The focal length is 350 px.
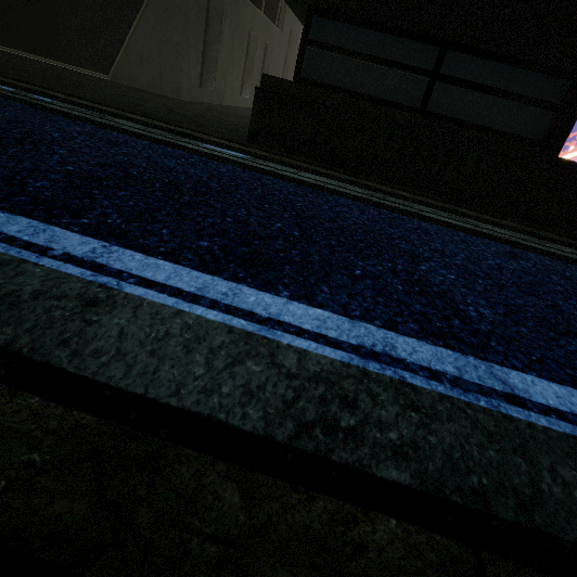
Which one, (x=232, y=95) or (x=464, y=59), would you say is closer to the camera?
(x=464, y=59)

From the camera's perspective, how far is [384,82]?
4.90m

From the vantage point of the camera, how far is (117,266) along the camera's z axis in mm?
1544

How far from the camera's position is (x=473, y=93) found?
469 centimetres

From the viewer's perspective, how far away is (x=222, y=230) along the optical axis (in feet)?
7.07

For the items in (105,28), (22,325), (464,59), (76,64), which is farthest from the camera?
(76,64)

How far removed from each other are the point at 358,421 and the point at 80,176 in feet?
7.98

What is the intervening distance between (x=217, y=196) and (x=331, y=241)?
993 millimetres

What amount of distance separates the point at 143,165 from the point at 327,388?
2.72m

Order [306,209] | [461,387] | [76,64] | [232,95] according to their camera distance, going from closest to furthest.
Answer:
[461,387] < [306,209] < [76,64] < [232,95]

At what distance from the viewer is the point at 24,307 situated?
1221 millimetres

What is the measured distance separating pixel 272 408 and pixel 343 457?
0.80 feet

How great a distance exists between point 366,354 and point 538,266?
269cm

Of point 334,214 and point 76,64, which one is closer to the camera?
point 334,214

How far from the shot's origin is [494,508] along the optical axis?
95 cm

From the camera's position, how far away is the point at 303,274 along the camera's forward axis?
1.86m

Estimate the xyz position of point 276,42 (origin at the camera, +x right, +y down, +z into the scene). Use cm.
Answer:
(-56, -1119, 1517)

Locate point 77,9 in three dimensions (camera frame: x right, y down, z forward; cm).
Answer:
(-567, -753, 924)

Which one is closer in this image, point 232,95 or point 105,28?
point 105,28

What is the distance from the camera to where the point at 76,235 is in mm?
1698

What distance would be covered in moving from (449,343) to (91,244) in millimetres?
1719

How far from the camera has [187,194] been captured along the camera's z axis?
261 centimetres

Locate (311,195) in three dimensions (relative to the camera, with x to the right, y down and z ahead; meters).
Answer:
(0.24, -0.95, 3.47)
